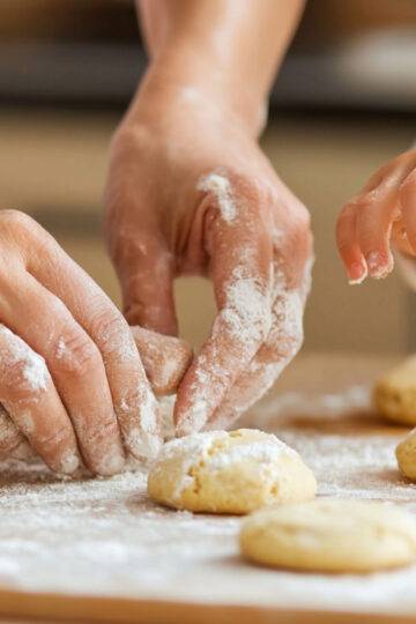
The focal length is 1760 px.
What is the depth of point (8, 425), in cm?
70.9
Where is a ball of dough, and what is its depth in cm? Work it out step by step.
Position in the image: (229, 473)
Edges: (149, 473), (312, 473)
Size in pixels = 312 - 149 = 163 px
Real size ≈ 6.2 cm
Depth = focal length · real size / size in pixels = 1760 · 6.2 / 163 = 66.9 cm
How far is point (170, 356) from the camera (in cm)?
73.7
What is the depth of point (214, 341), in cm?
75.3
